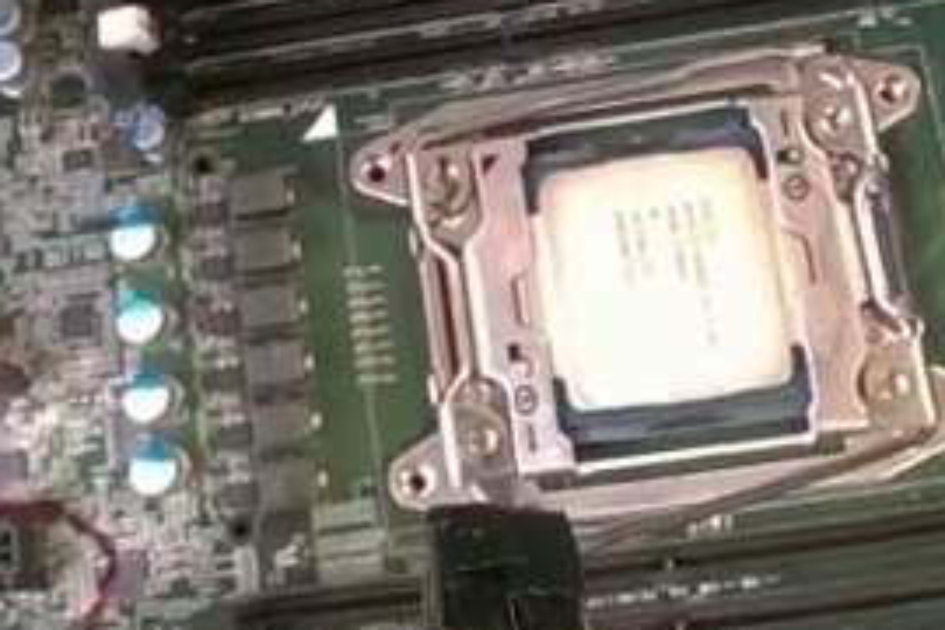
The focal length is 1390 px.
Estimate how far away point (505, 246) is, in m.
0.242
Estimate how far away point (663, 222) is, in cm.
23.9
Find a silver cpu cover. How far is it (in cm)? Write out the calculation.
Pixel: (673, 316)
Opposite edges: (637, 76), (700, 506)
Apparent span = √((700 − 637)² + (506 − 76)²) = 435 px
Physical span ≈ 7.5 cm
Distance = focal length × physical span ÷ apparent span = 1390 × 7.5 ÷ 435 = 24.0 cm
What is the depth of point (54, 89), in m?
0.264
